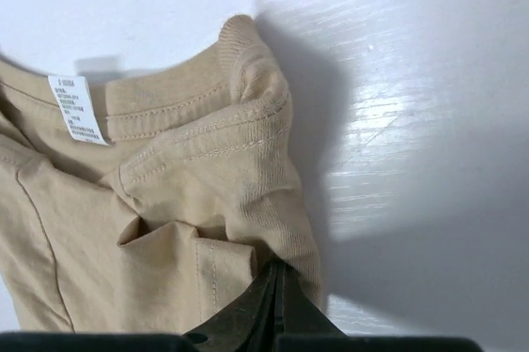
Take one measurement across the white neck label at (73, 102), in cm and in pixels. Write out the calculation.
True span ≈ 2.9 cm
Edges: (65, 76), (87, 142)
Span in the image = √((87 − 65)² + (142 − 76)²) = 70 px
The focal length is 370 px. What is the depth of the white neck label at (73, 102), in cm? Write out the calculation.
Depth = focal length × true span ÷ span in the image = 370 × 2.9 ÷ 70 = 15.3 cm
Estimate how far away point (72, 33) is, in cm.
16.2
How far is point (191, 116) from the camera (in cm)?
14.4
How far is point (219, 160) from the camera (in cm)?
13.1
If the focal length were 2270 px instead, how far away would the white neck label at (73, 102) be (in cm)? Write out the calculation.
Depth = focal length × true span ÷ span in the image = 2270 × 2.9 ÷ 70 = 94.0 cm
